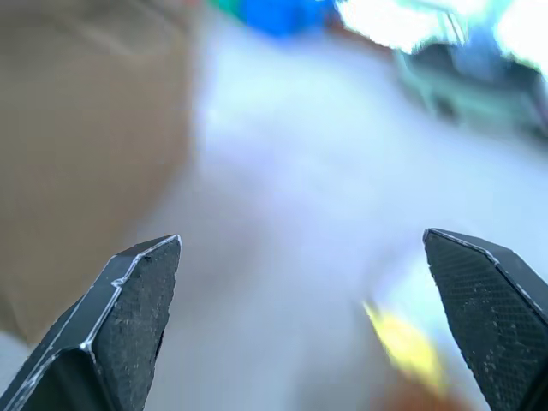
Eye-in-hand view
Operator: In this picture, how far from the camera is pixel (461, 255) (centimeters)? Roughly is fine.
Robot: 8
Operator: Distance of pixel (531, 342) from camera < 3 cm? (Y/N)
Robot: N
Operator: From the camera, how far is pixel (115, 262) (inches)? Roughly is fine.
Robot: 3
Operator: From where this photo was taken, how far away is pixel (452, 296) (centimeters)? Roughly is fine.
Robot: 9
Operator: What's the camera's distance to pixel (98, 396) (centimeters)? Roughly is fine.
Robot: 6
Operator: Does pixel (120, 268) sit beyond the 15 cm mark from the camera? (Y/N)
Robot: N
